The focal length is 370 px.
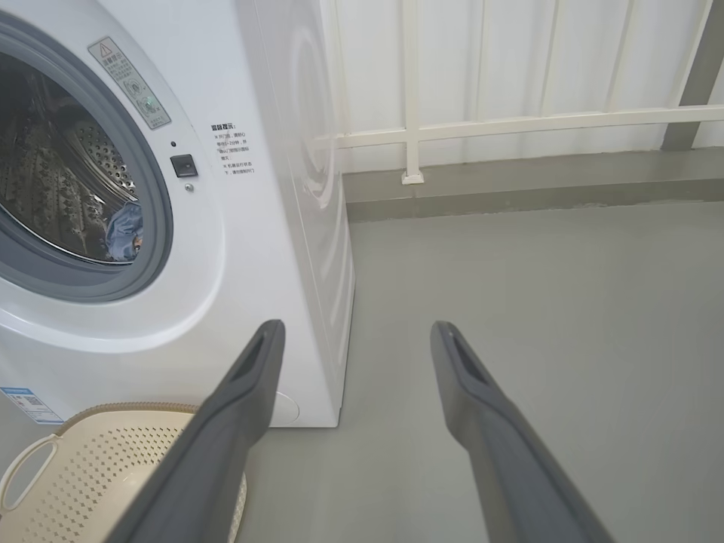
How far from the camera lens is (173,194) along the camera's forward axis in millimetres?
374

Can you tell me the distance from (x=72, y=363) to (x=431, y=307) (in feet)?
2.087

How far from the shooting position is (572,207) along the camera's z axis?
3.411 ft

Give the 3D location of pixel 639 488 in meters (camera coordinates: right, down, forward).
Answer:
(0.353, 0.277, 0.473)

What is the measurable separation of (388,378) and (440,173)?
0.731 meters

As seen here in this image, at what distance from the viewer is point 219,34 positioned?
10.78 inches

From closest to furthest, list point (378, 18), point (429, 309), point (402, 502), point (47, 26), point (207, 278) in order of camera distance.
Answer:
point (47, 26) → point (207, 278) → point (402, 502) → point (429, 309) → point (378, 18)

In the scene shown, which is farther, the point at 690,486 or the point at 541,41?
the point at 541,41

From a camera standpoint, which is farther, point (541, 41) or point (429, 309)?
point (541, 41)

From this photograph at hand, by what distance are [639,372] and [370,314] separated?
476mm

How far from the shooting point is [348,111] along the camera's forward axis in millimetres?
1072

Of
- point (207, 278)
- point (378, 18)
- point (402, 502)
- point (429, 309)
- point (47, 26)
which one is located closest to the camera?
point (47, 26)

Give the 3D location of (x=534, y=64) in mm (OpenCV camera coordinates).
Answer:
(462, -558, 1003)

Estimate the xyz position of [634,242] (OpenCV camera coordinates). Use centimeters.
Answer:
(63.6, -6.8, 88.2)

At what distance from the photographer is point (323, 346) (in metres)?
0.504

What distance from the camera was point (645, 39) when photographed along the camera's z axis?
3.148 feet

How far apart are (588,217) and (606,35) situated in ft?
1.548

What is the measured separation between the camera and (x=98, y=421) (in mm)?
518

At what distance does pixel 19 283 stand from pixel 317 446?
1.552ft

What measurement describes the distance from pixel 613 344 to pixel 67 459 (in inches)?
34.85

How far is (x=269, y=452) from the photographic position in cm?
56.8

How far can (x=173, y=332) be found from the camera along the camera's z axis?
0.474m

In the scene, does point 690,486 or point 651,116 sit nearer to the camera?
point 690,486
